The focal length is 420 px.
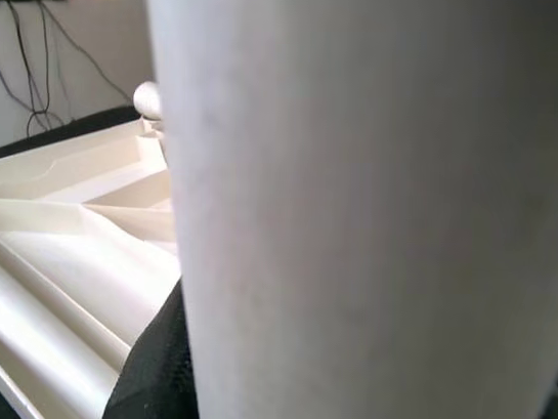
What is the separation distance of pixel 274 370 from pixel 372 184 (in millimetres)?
30

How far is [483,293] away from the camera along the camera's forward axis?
0.05 meters

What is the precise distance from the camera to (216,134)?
0.170ft

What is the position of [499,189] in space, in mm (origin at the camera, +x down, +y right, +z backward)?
(-2, 26, -48)

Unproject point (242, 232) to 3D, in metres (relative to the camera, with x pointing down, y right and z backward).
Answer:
(0.003, -0.005, -0.054)

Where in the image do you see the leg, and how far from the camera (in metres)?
(378, 212), 0.050 metres

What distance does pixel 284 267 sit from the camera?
53 millimetres

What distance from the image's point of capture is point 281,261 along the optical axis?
53mm

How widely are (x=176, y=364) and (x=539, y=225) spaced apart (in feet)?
0.19

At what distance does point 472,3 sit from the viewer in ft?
0.14

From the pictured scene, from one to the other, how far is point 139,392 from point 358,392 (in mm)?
35

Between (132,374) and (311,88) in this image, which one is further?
(132,374)

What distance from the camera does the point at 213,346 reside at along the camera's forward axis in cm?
6.3

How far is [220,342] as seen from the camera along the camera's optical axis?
0.06 meters

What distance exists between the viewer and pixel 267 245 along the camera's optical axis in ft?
0.17
